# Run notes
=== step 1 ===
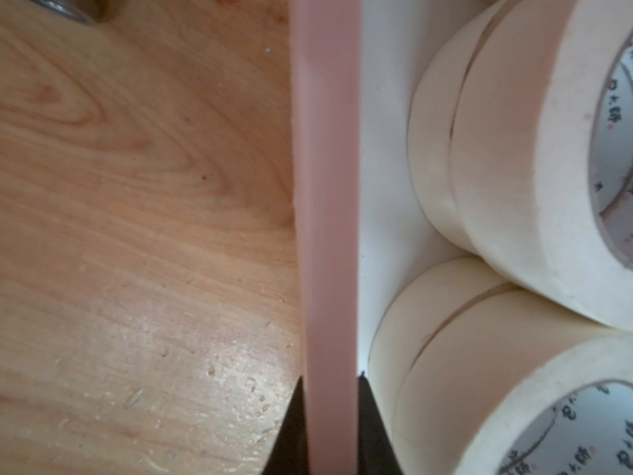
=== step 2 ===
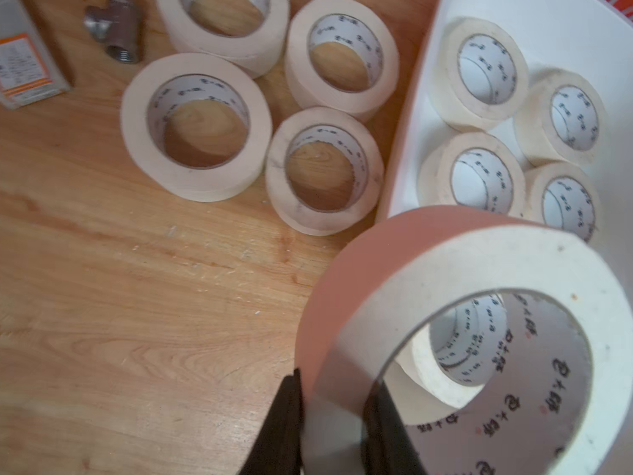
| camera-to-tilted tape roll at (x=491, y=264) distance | 7.7 cm |
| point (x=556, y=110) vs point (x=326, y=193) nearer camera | Point (x=326, y=193) |
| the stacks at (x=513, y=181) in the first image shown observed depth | 8.1 cm |
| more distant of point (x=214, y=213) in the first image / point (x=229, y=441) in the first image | Point (x=229, y=441) in the first image |
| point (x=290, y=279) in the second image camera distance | 28.3 cm |
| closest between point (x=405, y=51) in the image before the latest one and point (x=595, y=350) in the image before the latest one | Point (x=595, y=350) in the image before the latest one |
